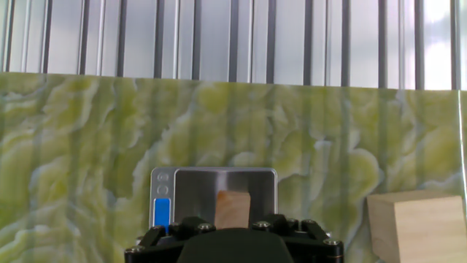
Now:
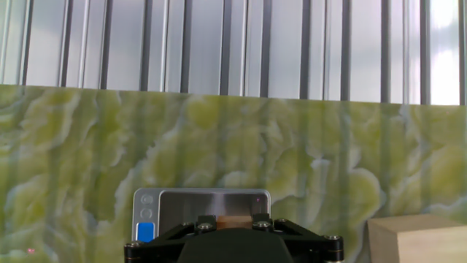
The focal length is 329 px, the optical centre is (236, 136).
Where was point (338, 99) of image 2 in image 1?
[338, 85]
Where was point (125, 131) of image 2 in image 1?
[141, 116]
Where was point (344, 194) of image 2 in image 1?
[344, 173]
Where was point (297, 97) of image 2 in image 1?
[301, 83]
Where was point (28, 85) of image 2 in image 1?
[49, 73]
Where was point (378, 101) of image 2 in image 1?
[376, 86]
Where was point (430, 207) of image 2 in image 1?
[425, 183]
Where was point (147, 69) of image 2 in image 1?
[161, 58]
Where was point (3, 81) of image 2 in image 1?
[25, 69]
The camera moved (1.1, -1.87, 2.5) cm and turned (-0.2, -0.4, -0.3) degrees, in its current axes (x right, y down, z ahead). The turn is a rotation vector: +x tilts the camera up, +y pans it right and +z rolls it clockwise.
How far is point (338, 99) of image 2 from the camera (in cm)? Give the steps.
In image 1: (338, 85)
Lens distortion: small
With the camera's turn undone = (338, 85) rotated by (0.2, 0.4, 0.3) degrees = (341, 84)
Disparity in y = 84 − 99 = -15 px
Pixels from centre = 84 − 136 = -52 px
Depth = (focal length × move down − pixels from centre × move ahead) / disparity = (329 × (-1.87) − (-52) × 2.5) / (-15) = (-615.23 − (-130)) / (-15) = -485.23 / (-15) = 32.3 cm
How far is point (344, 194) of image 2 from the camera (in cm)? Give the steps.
In image 1: (344, 173)
Lens distortion: small
With the camera's turn undone = (344, 173) rotated by (0.2, 0.4, 0.3) degrees = (346, 172)
Disparity in y = 172 − 194 = -22 px
Pixels from centre = 172 − 136 = 36 px
Depth = (focal length × move down − pixels from centre × move ahead) / disparity = (329 × (-1.87) − 36 × 2.5) / (-22) = (-615.23 − 90) / (-22) = -705.23 / (-22) = 32.1 cm
